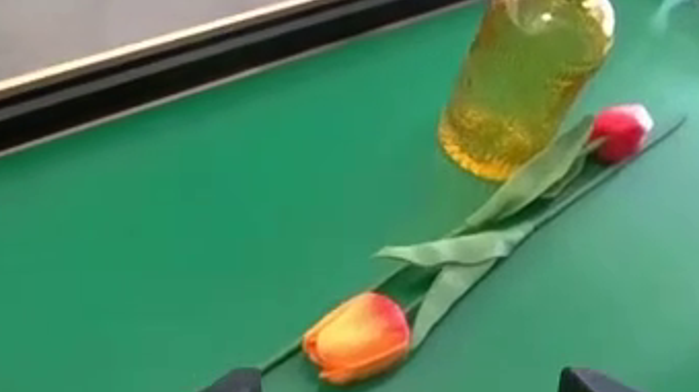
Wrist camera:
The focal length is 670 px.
For my lab report, what is the width of the orange tulip located at 358,337 in mm? Number only. 47
Next: the orange tulip located at 358,337 or the red tulip located at 621,128, which is closer to the camera? orange tulip
The red tulip located at 621,128 to the orange tulip located at 358,337, how far in mm? Number only. 223
